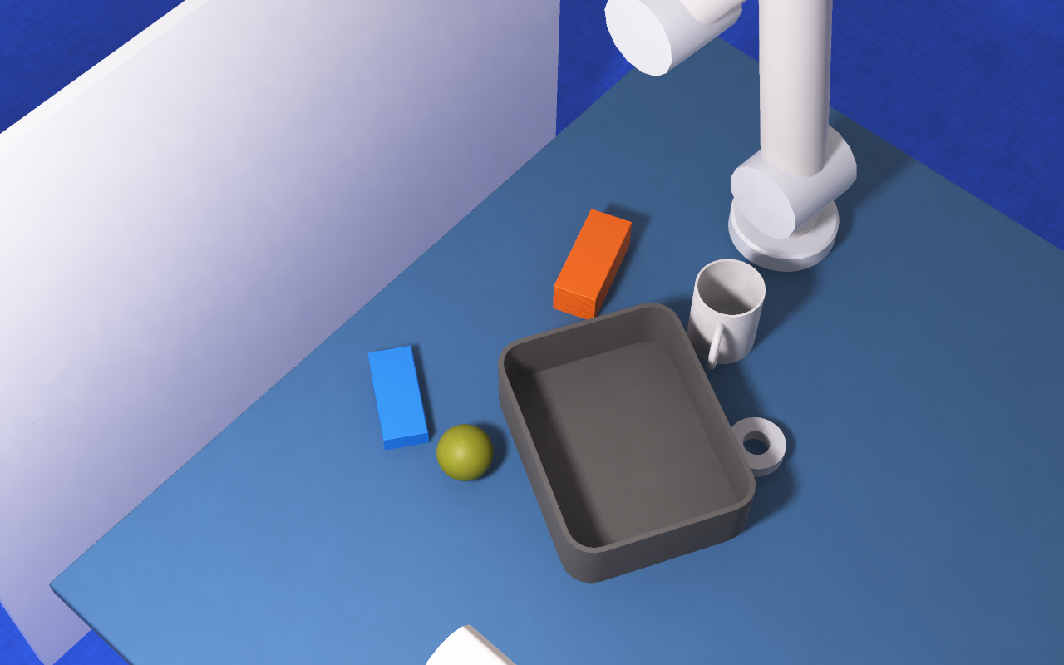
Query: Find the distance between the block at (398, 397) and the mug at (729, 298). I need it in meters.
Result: Approximately 0.43 metres
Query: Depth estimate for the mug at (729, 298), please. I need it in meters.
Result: Approximately 1.98 metres
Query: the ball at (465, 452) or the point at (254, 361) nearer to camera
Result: The ball at (465, 452)
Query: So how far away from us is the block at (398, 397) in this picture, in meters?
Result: Approximately 1.90 metres
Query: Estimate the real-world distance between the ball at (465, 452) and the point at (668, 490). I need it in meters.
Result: Approximately 0.25 metres
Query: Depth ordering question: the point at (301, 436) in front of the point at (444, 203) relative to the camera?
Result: Yes
